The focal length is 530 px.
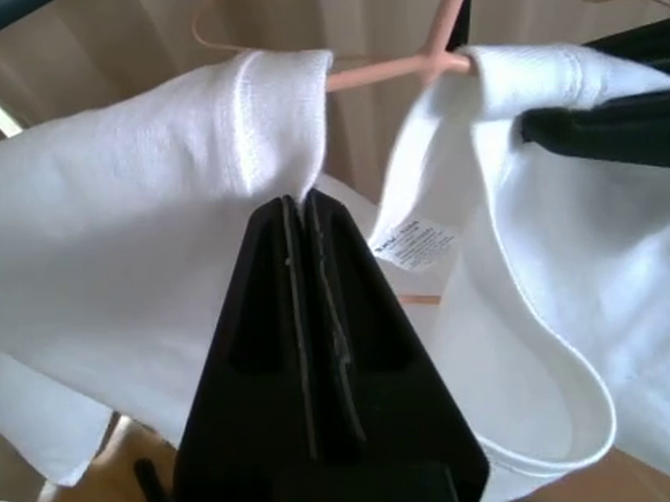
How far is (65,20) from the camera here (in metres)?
0.523

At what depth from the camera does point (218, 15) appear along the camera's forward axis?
0.623 m

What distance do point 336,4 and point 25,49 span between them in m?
0.402

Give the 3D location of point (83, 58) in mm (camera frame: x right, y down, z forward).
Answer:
(-291, -224, 570)

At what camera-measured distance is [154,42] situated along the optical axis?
58.4 centimetres

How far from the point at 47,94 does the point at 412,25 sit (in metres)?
0.555

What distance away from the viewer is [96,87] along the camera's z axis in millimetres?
602

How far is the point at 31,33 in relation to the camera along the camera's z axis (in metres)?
0.511

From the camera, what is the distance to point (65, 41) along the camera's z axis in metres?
0.539

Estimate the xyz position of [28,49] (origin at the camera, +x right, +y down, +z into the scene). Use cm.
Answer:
(-32.9, -21.8, 51.8)

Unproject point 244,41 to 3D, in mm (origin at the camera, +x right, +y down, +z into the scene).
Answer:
(-120, -278, 678)

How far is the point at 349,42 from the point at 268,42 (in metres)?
0.141

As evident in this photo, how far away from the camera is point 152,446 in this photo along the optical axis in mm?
1303

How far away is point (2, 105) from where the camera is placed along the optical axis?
0.538m

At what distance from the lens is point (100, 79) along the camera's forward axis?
0.599 meters
